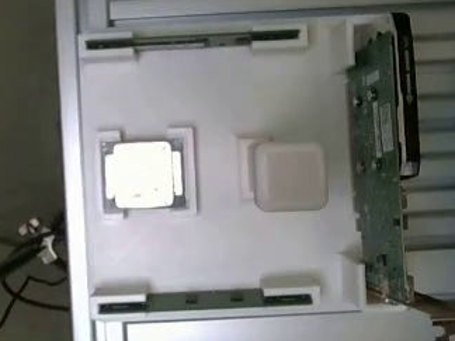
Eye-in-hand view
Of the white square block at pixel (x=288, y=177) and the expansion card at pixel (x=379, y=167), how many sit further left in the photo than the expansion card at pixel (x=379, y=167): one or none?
one
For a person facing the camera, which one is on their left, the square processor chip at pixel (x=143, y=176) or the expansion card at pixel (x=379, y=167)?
the expansion card
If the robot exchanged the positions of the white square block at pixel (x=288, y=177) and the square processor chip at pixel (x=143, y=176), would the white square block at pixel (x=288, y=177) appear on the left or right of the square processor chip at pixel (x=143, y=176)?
left
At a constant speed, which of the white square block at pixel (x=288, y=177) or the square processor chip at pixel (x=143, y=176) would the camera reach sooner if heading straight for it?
the white square block
